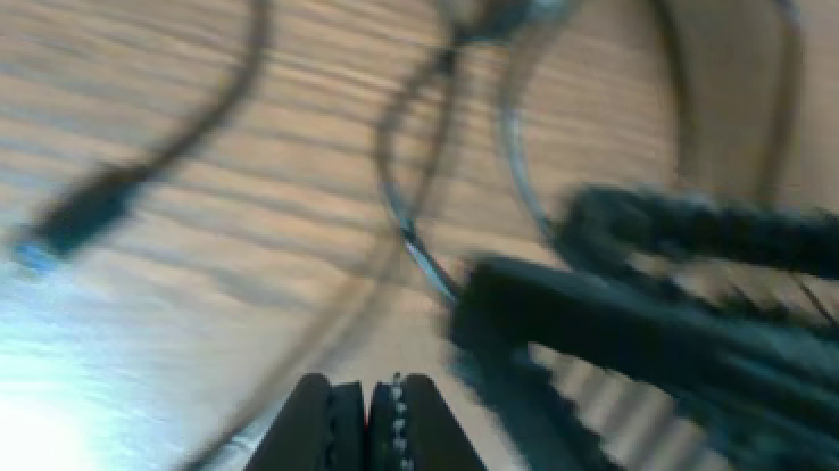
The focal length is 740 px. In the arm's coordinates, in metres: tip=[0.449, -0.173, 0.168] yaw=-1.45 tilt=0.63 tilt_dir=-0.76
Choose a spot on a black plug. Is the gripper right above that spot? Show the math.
Black plug: pixel (87, 210)
Spot straight below the gripper: (110, 221)
Error right in the image ≈ -0.007 m
Error up in the image ≈ 0.005 m
Image right, in the arm's axes = (cos(yaw), sin(yaw)) = (cos(-1.45), sin(-1.45)) = (0.121, -0.993)
Image up, in the arm's axes = (-sin(yaw), cos(yaw)) = (0.993, 0.121)
Move = error right × image right + error up × image up = -0.007 × (0.121, -0.993) + 0.005 × (0.993, 0.121) = (0.004, 0.008) m
Target = tip + move = (0.449, -0.173) + (0.004, 0.008) = (0.453, -0.165) m
Distance to move = √(0.004² + 0.008²) = 0.009 m
Lined up (within 0.02 m)? 0.009 < 0.02, so yes
